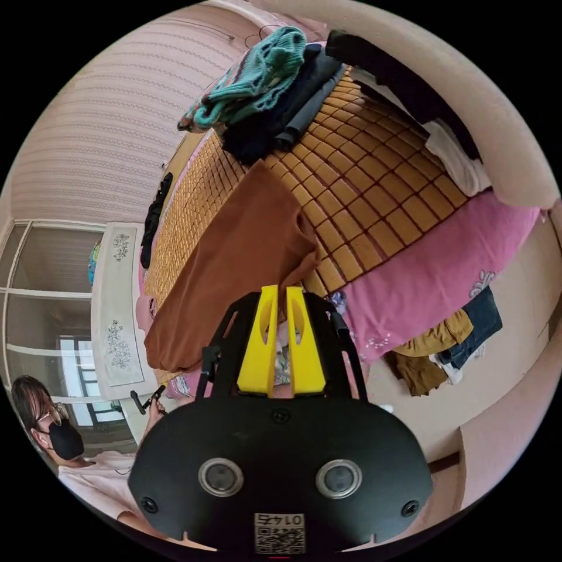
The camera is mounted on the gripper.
The range from the camera to the surface at (360, 153) is 14.4 cm.
Ranking the surface at (297, 371) and the surface at (339, 249) by depth, the farther comes out as the surface at (339, 249).
The surface at (246, 157) sits 24.2 cm from the camera.
The surface at (415, 264) is at a depth of 12.1 cm.
